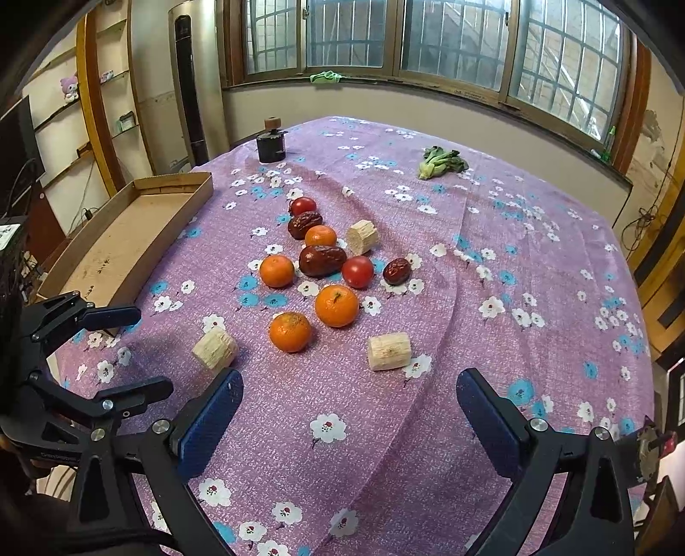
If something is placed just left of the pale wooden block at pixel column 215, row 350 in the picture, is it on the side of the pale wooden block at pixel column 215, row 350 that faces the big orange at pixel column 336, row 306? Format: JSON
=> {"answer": "no"}
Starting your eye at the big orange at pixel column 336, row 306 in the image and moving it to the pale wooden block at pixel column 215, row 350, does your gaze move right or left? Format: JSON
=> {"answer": "left"}
